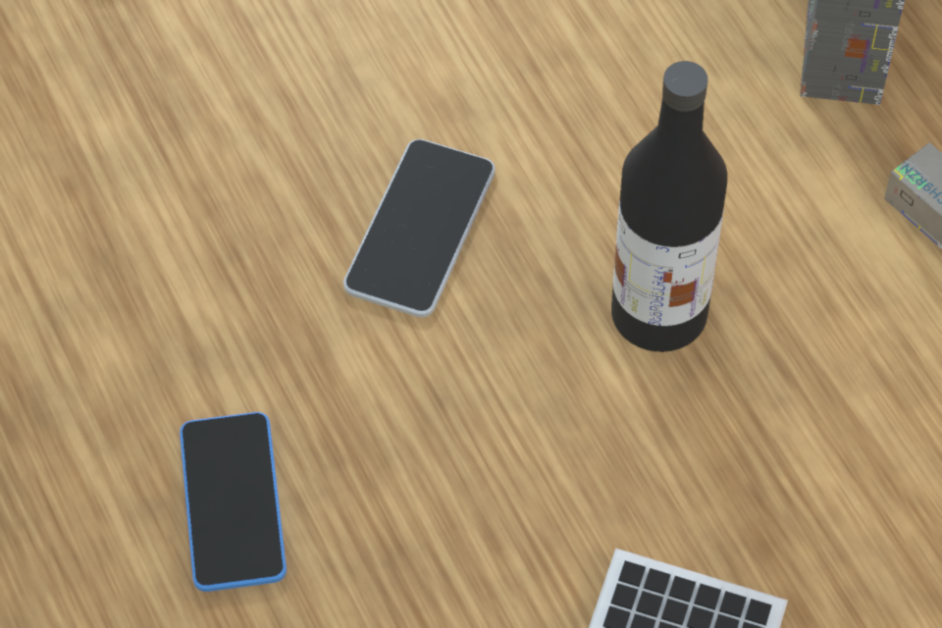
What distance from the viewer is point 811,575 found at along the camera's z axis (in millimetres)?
1737

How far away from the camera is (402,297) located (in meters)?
1.85

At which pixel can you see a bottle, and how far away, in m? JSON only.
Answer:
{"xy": [669, 221], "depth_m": 1.680}

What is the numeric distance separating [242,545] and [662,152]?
42.4cm

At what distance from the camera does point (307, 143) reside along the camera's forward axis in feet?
6.37

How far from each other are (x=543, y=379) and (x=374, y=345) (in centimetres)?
13.4

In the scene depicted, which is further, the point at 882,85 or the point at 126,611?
the point at 882,85

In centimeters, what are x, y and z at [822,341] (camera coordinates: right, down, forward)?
(27.3, 2.2, 184.0)

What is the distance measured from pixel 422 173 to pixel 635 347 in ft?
0.76

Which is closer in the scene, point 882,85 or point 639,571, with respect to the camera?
point 639,571

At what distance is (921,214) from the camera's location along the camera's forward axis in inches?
73.83

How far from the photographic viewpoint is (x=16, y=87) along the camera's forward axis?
197.4 cm

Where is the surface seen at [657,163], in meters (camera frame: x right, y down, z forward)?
(0.131, -0.105, 1.657)

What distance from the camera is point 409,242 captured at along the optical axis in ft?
6.17

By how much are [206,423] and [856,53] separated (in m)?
0.60

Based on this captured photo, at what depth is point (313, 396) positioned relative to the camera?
1819 millimetres

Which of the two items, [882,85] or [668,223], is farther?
[882,85]

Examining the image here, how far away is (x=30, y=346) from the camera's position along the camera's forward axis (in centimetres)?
184.4
